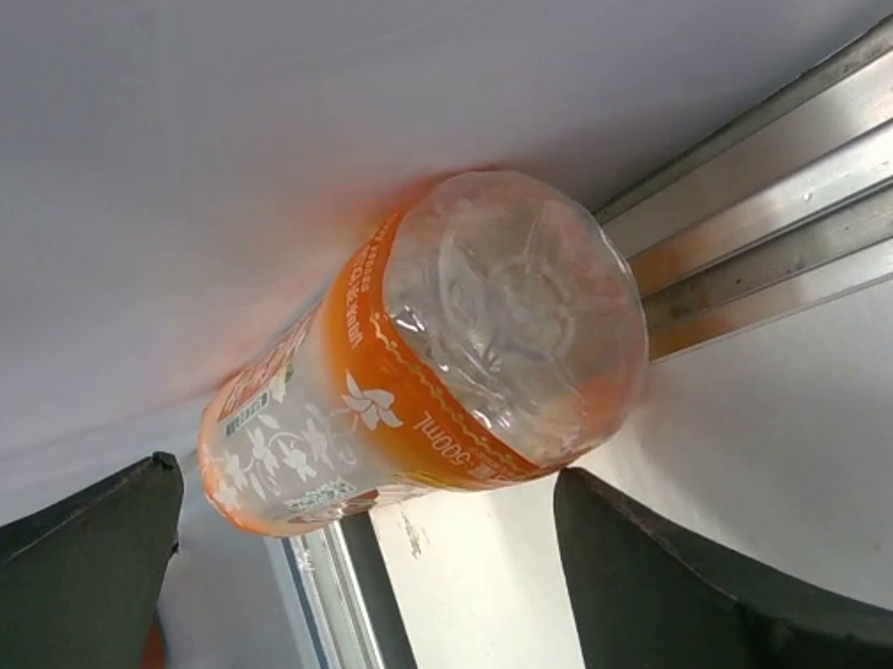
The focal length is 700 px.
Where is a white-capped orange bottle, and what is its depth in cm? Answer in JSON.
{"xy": [471, 354], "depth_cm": 12.8}
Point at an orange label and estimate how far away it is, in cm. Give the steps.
Location: (435, 443)
Opposite edges: (350, 261), (471, 487)
Apparent size = √((471 - 350)² + (487 - 261)²) = 256 px
Actual size ≈ 5.3 cm
Distance = focal length × actual size / apparent size = 700 × 5.3 / 256 = 14.5 cm
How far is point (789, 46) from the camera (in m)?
0.129
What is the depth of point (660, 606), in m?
0.091
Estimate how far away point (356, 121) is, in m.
0.105
